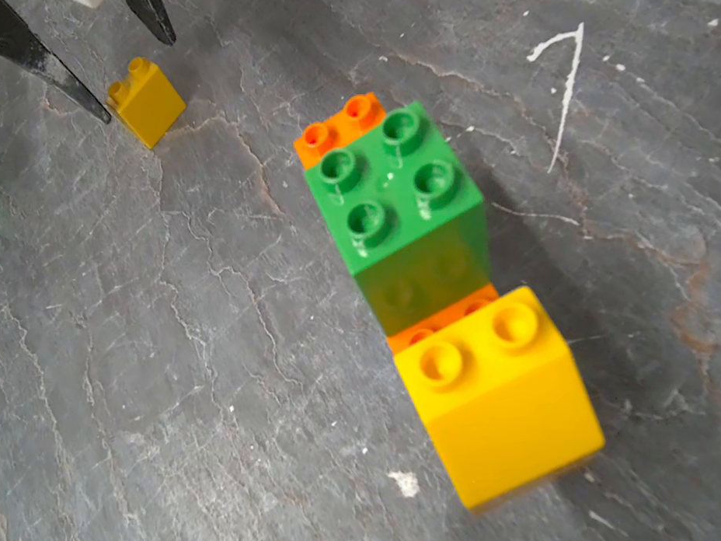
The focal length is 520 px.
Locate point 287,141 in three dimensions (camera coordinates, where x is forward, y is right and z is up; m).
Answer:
(0.271, -0.039, 0.060)

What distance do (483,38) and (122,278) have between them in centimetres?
20.8

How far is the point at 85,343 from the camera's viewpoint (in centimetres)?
25.3

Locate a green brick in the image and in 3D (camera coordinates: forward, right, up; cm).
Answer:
[398, 200], at (12.2, 0.8, 1.4)

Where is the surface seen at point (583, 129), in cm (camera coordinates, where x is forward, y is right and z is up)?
(23.1, 8.8, 5.1)

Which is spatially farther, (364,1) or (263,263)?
(364,1)

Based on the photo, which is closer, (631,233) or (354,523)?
(354,523)

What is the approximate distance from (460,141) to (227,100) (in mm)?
133

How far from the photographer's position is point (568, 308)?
0.661ft

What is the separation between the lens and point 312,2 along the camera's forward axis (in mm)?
308

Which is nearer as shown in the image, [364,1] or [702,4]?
[702,4]

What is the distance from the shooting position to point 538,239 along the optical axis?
8.49 inches

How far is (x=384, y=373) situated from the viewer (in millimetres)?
207

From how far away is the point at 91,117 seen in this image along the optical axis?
324 millimetres

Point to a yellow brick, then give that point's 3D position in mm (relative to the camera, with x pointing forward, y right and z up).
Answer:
[499,392], at (109, 28, -24)

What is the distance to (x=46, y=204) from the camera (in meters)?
0.304

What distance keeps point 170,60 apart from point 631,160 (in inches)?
10.06

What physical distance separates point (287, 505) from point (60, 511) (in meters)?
0.113

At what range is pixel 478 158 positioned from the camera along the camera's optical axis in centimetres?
23.8
